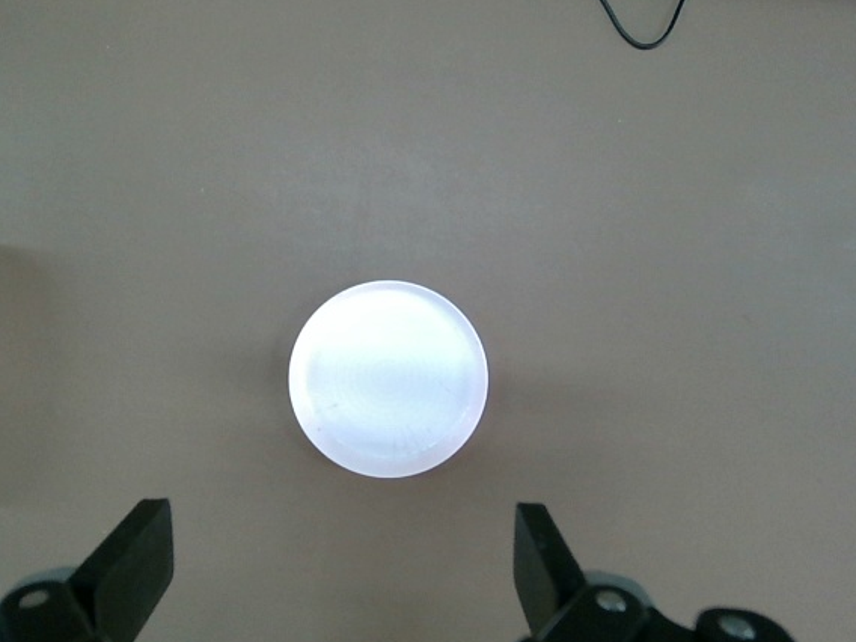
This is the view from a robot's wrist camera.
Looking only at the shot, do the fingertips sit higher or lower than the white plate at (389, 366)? lower
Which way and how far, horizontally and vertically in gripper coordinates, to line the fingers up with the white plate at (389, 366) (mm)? 16 mm right / 43 mm down
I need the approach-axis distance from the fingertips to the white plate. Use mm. 384 mm
